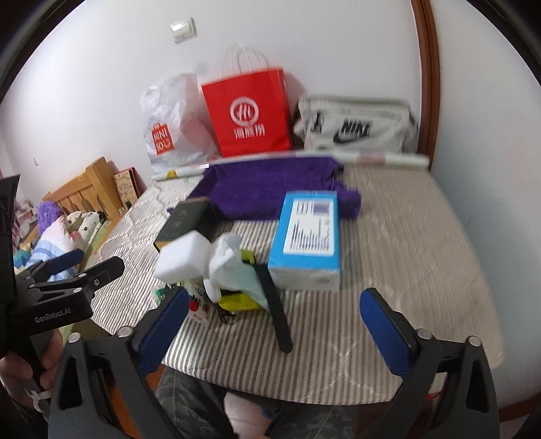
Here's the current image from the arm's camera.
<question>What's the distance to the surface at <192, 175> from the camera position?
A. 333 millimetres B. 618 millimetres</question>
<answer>B.</answer>
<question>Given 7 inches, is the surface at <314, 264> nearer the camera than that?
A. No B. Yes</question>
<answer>A.</answer>
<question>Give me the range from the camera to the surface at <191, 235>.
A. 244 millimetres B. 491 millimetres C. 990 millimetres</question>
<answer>A.</answer>
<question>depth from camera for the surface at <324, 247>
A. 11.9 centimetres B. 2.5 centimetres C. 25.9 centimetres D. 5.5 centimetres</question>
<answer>C.</answer>
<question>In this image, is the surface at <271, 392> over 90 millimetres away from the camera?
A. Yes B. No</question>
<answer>A.</answer>
